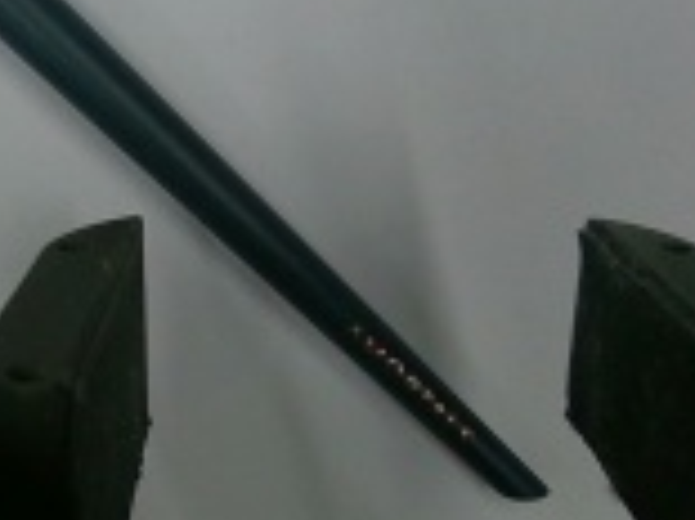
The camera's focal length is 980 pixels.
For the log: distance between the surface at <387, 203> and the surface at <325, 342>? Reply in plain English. Straight line: 1.9 cm.
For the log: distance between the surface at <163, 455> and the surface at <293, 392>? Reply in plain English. Straight line: 1.8 cm.
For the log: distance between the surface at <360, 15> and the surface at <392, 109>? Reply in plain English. Straight line: 1.2 cm.
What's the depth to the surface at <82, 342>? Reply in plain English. The depth is 7.1 cm.
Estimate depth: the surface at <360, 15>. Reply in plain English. Somewhere near 11.7 cm.
